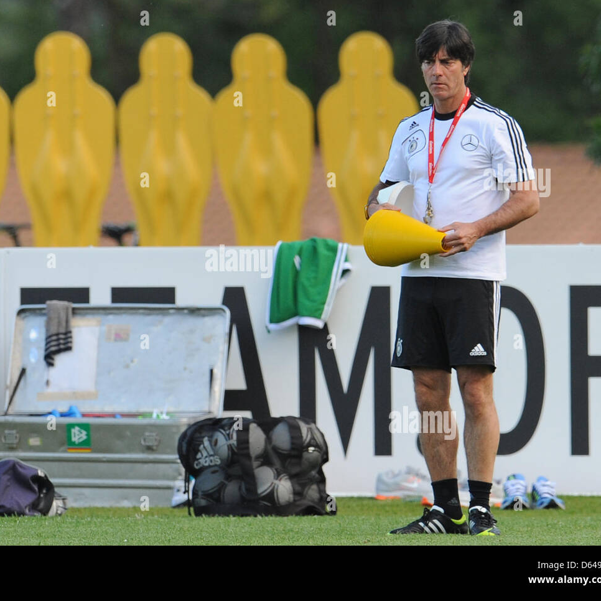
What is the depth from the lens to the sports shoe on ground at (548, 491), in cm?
1435.9
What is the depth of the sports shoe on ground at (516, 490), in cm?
1428.1
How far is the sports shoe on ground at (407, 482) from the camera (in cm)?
1522.7
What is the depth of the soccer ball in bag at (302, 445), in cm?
1308.6
